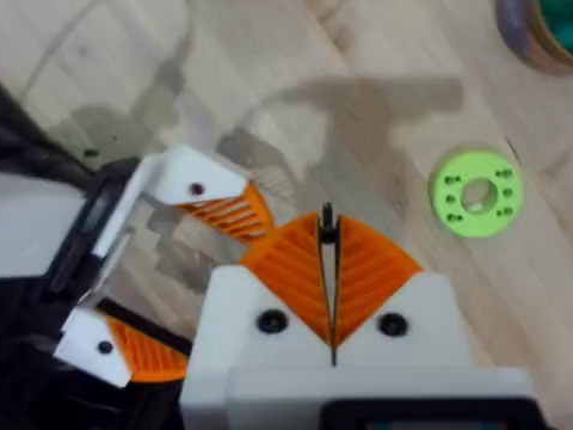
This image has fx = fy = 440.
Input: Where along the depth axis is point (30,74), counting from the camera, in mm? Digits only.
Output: 445
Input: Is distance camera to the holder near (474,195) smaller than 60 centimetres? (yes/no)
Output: Yes.
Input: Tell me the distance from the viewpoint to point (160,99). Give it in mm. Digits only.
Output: 442
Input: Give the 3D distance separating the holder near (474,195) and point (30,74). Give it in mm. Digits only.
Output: 459
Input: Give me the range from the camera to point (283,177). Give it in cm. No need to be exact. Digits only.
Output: 45
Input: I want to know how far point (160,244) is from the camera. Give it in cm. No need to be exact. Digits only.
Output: 48
